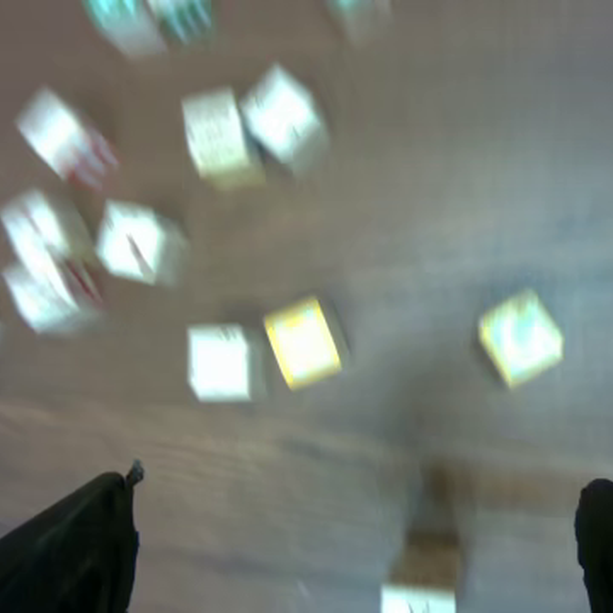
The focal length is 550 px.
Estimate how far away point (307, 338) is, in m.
0.276
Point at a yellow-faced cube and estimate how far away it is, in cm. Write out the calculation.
Location: (520, 332)
Edges: (501, 303), (541, 371)
Size in pixels = sqrt((541 - 501)^2 + (371 - 303)^2) = 79 px
Physical size ≈ 3.6 cm
Distance = focal length * physical size / size in pixels = 550 * 3.6 / 79 = 25.1 cm
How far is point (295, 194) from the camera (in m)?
0.317
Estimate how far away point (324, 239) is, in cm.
31.1
